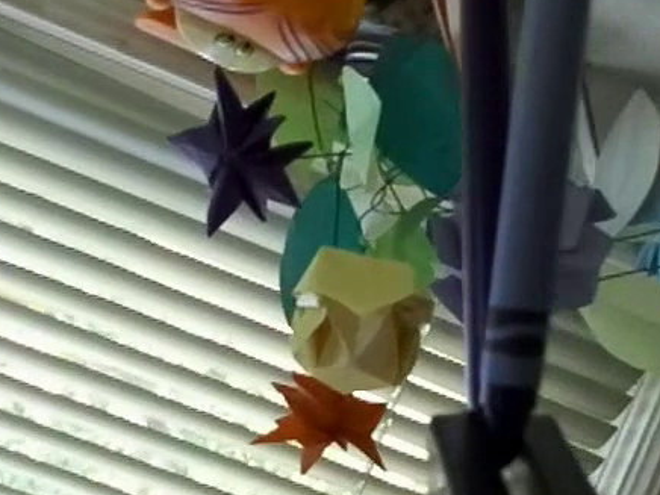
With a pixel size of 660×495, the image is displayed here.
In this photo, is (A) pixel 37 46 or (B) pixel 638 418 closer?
(A) pixel 37 46

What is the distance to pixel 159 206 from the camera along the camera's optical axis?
2.001 ft

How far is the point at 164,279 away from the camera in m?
0.615

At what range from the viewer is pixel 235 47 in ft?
1.435

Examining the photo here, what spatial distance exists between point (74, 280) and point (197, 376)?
86 millimetres

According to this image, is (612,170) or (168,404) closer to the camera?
(612,170)

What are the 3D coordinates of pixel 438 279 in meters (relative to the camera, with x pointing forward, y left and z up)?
(0.358, -0.035, -0.011)

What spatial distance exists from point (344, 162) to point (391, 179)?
0.069ft

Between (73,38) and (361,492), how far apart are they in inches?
11.73

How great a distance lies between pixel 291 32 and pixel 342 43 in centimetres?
2.2

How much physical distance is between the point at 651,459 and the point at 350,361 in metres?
0.388

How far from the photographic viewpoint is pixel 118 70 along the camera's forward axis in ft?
1.960

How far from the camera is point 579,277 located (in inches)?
13.86

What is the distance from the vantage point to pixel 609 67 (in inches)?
20.04

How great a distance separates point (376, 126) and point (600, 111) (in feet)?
0.550

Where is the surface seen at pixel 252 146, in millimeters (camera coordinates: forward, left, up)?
(349, 24, 31)

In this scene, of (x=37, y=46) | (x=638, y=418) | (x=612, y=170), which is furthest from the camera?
(x=638, y=418)

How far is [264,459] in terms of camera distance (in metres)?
0.632

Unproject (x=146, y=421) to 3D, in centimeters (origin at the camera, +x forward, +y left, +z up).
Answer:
(62.2, 10.5, -9.9)

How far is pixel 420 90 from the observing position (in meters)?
0.390

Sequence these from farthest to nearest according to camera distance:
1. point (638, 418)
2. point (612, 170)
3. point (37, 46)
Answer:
1. point (638, 418)
2. point (37, 46)
3. point (612, 170)

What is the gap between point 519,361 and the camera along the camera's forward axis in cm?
16.3

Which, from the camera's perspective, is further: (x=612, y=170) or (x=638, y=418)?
(x=638, y=418)
